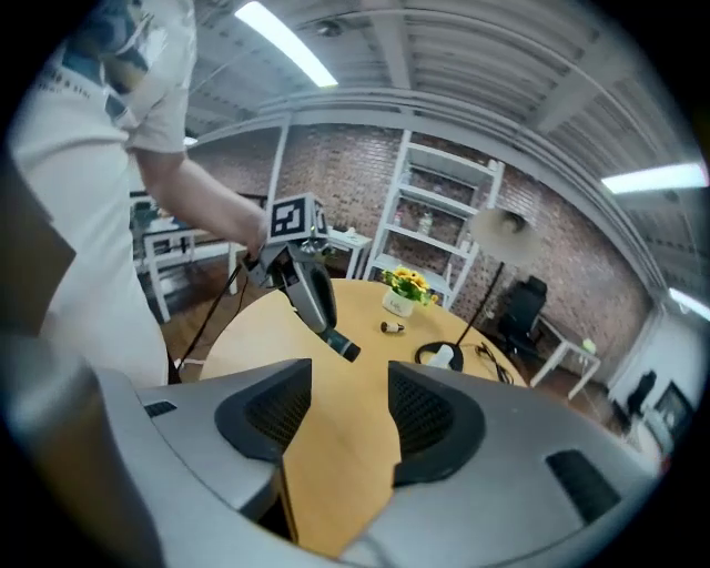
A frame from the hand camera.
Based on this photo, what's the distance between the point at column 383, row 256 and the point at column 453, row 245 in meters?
0.962
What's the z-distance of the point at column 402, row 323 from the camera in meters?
0.587
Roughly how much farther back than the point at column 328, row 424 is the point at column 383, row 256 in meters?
1.927
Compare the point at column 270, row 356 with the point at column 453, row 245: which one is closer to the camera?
point at column 270, row 356
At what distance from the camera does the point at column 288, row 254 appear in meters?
0.205
